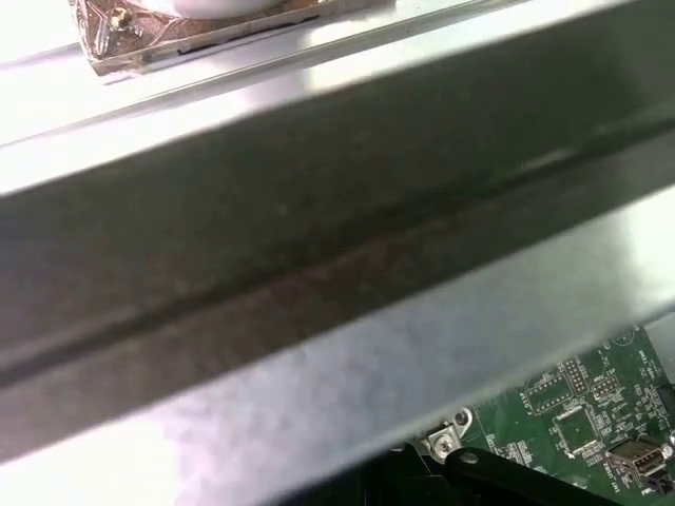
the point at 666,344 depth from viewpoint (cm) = 20.3
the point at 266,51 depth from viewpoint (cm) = 21.3
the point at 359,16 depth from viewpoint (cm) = 21.9
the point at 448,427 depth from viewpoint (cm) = 16.6
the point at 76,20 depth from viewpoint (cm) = 19.6
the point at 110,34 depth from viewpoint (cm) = 19.5
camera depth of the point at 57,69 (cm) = 20.0
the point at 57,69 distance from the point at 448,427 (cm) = 24.3
